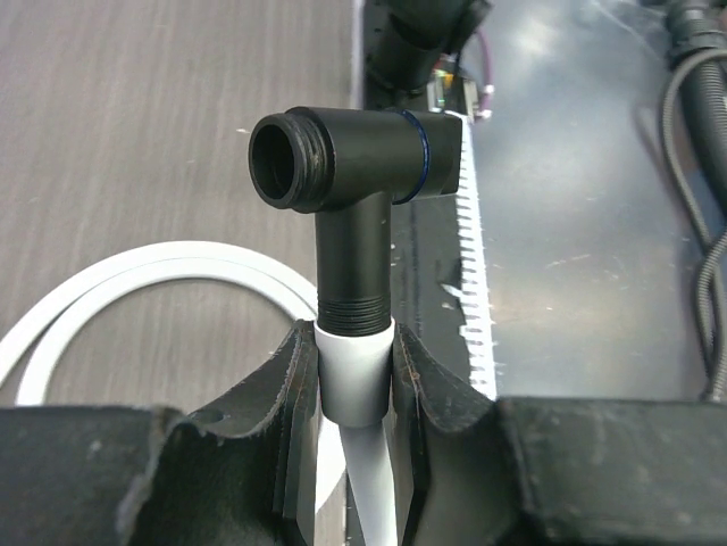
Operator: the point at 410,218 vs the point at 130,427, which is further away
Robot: the point at 410,218
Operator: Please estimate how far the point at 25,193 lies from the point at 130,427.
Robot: 364 mm
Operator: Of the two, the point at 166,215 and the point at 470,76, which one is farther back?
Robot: the point at 470,76
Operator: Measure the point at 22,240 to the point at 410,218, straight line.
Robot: 295 mm
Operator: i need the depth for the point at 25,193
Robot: 313 mm
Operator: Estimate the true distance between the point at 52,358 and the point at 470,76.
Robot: 470 mm
